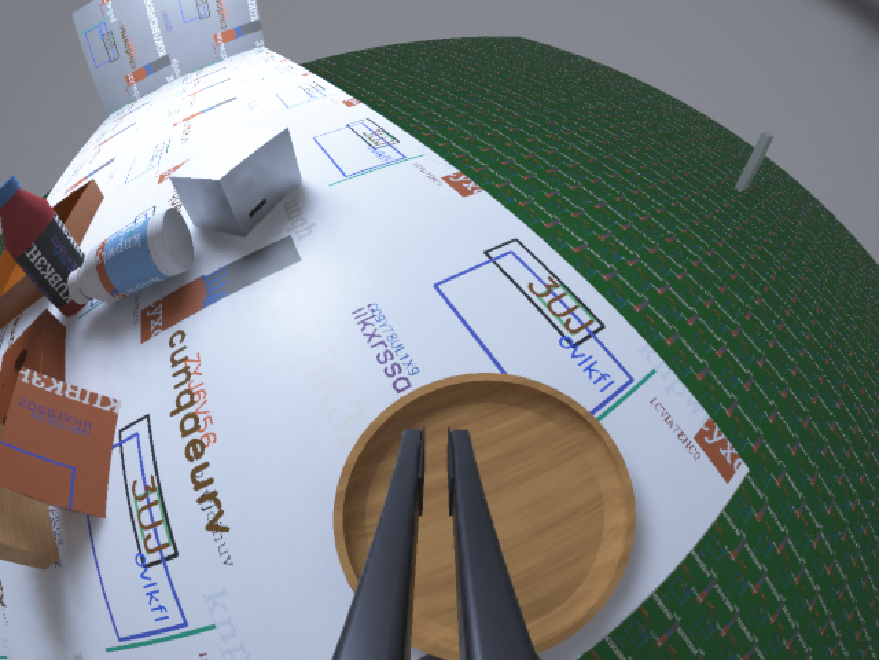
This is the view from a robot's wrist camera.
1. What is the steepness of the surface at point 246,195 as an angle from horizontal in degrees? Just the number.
90
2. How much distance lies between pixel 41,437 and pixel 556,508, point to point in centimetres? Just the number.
29.0
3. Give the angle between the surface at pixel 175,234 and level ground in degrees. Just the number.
90
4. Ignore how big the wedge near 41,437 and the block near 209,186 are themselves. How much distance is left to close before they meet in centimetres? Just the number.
15.4
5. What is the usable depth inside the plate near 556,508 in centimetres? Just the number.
0.8
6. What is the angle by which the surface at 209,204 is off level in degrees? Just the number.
90
